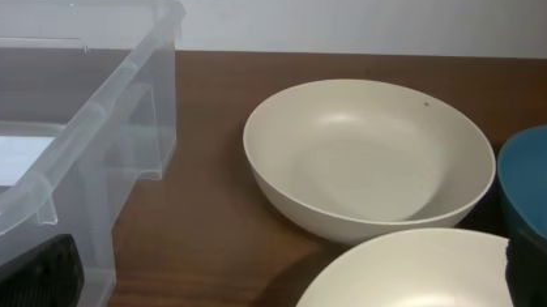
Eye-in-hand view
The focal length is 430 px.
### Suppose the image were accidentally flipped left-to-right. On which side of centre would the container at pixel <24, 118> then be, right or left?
right

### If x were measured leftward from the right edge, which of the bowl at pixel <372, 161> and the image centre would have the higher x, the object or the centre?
the centre

